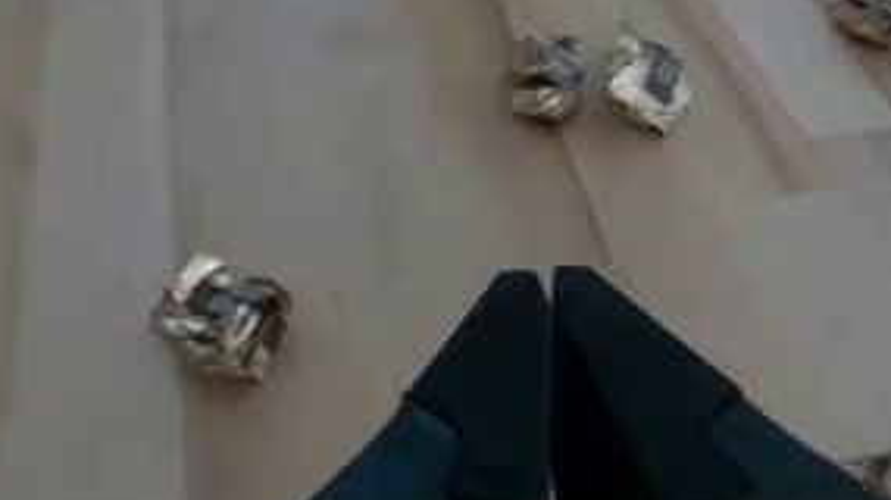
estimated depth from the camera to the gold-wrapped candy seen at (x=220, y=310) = 29.1 centimetres
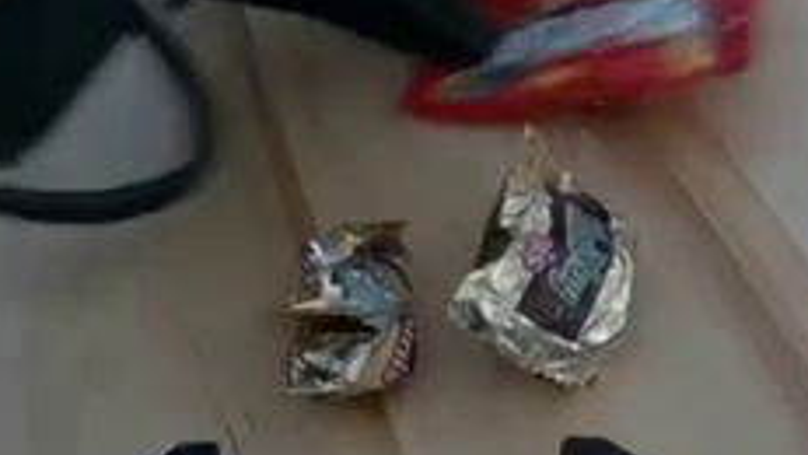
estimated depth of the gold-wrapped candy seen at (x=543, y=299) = 21.8 centimetres
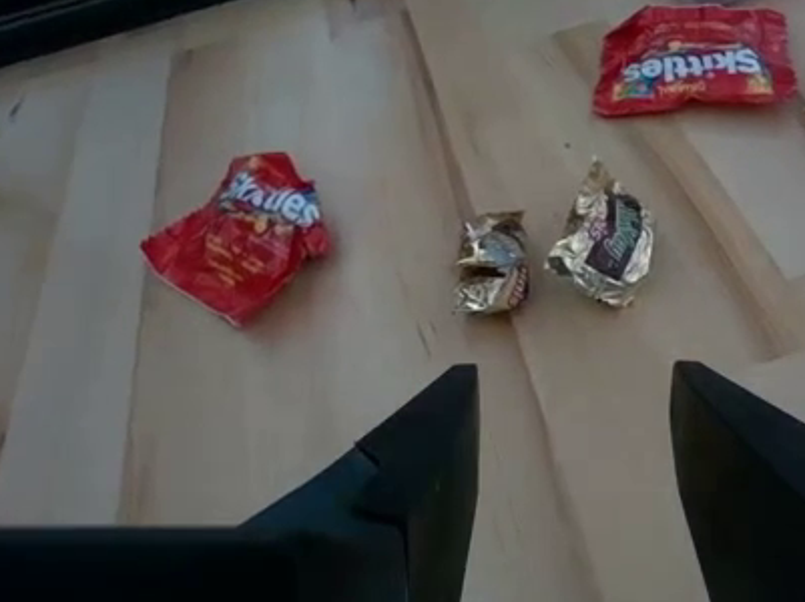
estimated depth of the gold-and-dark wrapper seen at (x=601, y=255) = 21.6 centimetres
